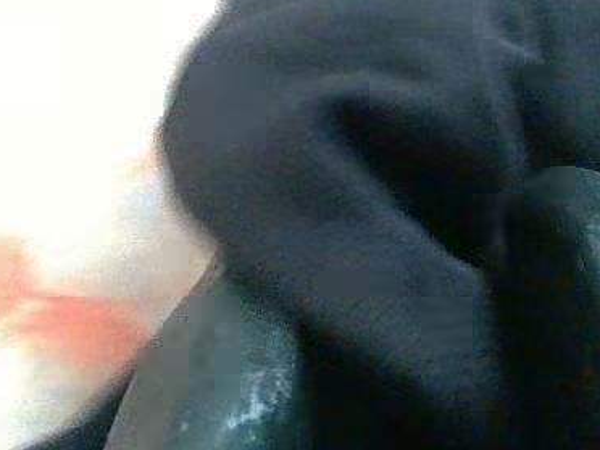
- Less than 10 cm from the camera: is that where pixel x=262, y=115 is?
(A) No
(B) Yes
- B
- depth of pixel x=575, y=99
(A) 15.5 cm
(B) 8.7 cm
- B
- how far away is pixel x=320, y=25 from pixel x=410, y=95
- 1.6 cm
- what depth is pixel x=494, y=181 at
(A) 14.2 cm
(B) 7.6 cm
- B
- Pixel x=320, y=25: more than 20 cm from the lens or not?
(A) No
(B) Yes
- A
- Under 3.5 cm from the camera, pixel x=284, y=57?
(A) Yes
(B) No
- B
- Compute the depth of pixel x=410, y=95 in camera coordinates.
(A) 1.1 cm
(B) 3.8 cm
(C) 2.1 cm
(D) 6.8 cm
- D
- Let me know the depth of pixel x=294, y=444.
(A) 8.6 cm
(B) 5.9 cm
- B
